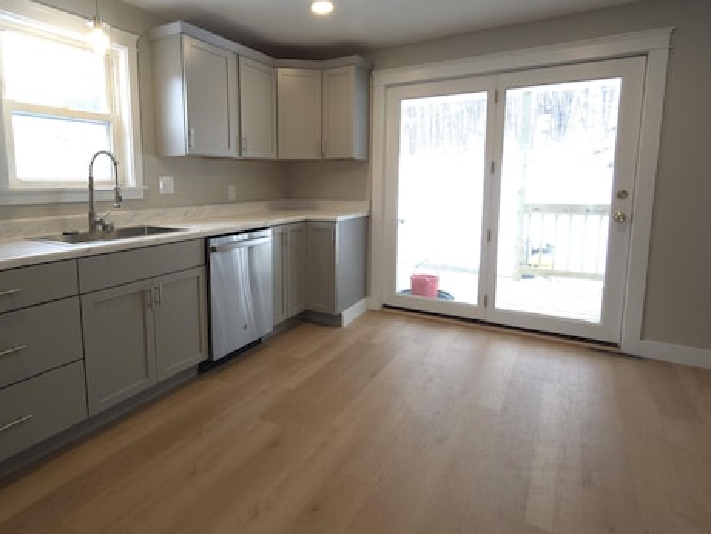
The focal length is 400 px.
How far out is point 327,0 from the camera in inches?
95.4

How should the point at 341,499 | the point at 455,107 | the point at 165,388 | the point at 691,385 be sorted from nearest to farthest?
the point at 341,499 → the point at 165,388 → the point at 691,385 → the point at 455,107

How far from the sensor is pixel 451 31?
121 inches

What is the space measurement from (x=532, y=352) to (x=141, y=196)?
2.96 meters

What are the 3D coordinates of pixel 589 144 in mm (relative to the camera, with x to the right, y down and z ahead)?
(1660, -906, 3020)

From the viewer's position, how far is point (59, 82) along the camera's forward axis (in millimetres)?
2057

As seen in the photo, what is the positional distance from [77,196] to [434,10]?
2.63 metres

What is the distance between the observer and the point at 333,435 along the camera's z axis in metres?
2.02

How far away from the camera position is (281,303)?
3100 millimetres

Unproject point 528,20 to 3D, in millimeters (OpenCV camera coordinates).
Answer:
(1249, -1821, 2924)

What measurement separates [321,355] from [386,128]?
2.04m

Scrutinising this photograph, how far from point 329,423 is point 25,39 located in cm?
265

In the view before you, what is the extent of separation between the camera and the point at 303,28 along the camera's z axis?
2.89 metres

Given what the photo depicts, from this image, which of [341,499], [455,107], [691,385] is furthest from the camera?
[455,107]

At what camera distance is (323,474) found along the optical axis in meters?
1.77

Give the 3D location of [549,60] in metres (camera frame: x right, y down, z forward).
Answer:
(1.37, -1.50, 2.91)

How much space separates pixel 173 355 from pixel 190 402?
273 millimetres

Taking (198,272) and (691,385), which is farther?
(691,385)

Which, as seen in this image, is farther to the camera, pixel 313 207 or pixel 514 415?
pixel 313 207

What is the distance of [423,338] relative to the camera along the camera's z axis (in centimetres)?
324

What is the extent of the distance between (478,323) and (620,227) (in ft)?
4.08

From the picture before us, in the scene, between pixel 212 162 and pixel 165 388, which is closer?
pixel 165 388

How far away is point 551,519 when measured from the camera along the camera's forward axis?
166 cm
